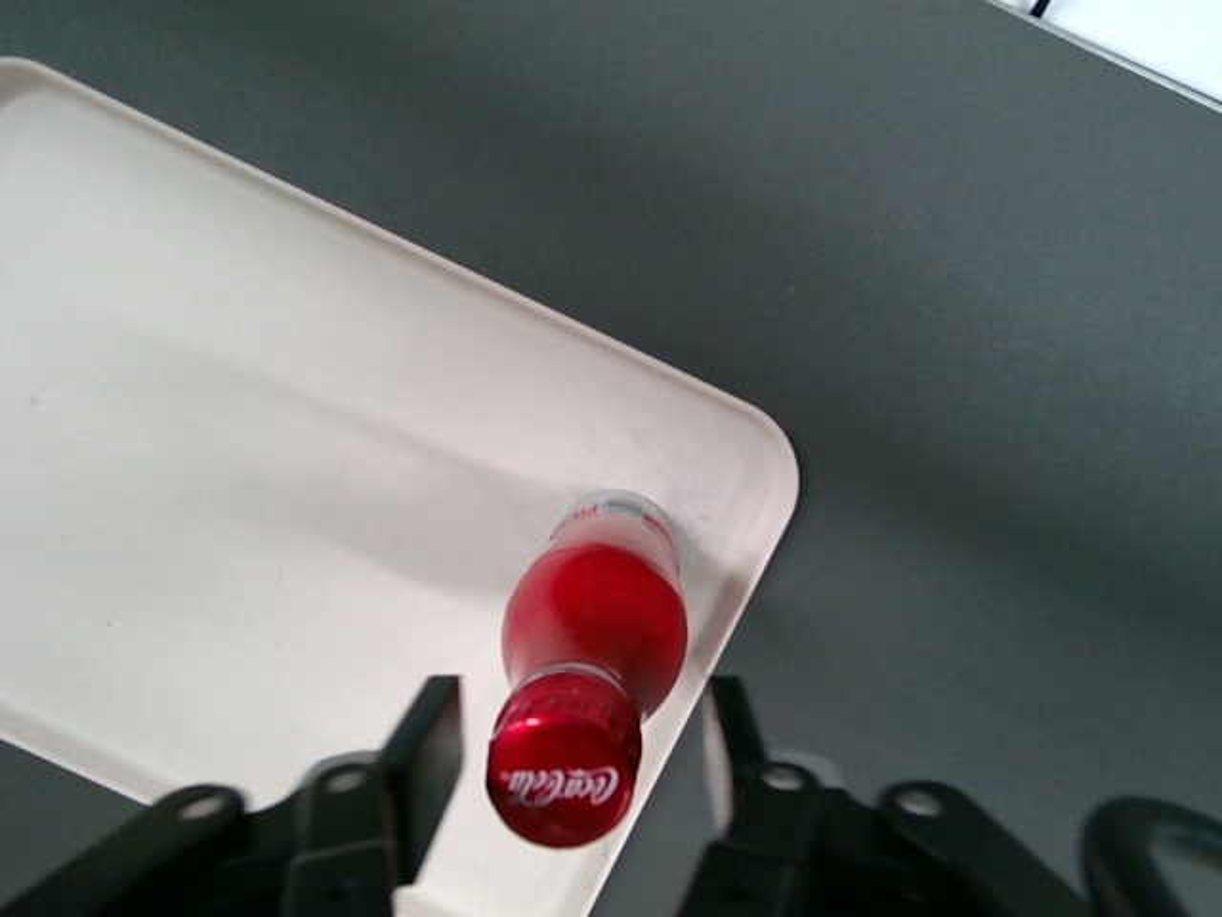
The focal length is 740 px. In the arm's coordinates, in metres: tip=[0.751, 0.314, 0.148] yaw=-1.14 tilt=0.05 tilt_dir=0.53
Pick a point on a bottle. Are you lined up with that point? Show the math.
Bottle: at (596, 619)
Where the gripper would land: (574, 712)
Offset right in the image ≈ 0.004 m
Offset up in the image ≈ 0.014 m
Image right, in the arm's axes = (cos(yaw), sin(yaw)) = (cos(-1.14), sin(-1.14)) = (0.418, -0.909)
Image up, in the arm's axes = (-sin(yaw), cos(yaw)) = (0.909, 0.418)
Move = offset right × image right + offset up × image up = 0.004 × (0.418, -0.909) + 0.014 × (0.909, 0.418) = (0.014, 0.002) m
Target = tip + move = (0.751, 0.314) + (0.014, 0.002) = (0.765, 0.316) m
Length of the move = √(0.014² + 0.002²) = 0.014 m
Lined up (within 0.02 m)? 0.014 < 0.02, so yes
